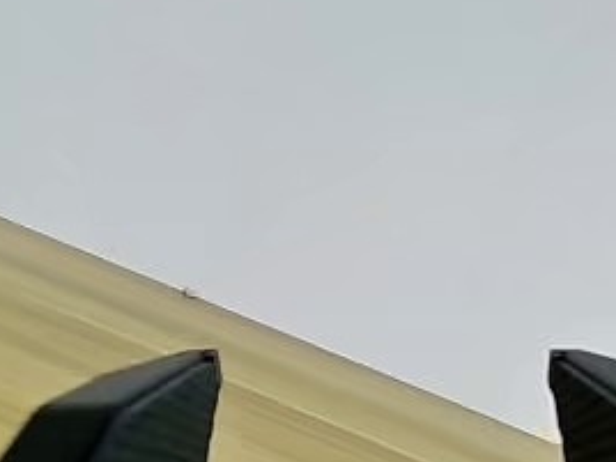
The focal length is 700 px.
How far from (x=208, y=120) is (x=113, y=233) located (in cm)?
14.4

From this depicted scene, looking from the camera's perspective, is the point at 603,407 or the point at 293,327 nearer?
the point at 603,407

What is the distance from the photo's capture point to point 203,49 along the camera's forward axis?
64.0 cm

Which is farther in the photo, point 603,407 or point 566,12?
point 566,12

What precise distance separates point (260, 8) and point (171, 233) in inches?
8.41

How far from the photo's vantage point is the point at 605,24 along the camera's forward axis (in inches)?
21.00

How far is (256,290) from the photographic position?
25.20 inches

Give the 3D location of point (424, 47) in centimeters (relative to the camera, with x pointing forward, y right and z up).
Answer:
(57.1, 9.4, 14.7)

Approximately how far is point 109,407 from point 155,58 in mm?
618

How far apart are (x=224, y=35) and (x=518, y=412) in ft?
1.370

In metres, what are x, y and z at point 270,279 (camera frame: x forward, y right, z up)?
(0.634, -0.033, -0.044)

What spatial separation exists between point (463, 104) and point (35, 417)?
1.741 ft

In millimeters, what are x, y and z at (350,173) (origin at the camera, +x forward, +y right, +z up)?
(601, 37, 48)

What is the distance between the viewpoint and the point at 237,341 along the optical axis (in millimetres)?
608

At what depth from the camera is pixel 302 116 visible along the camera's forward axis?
613 mm

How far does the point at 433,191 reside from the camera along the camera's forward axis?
22.78 inches

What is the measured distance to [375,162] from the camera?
59.2 cm

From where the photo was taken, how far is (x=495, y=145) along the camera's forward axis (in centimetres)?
56.4

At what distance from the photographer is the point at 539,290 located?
564 mm

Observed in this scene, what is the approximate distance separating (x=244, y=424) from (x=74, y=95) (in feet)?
1.230

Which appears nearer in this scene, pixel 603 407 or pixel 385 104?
pixel 603 407
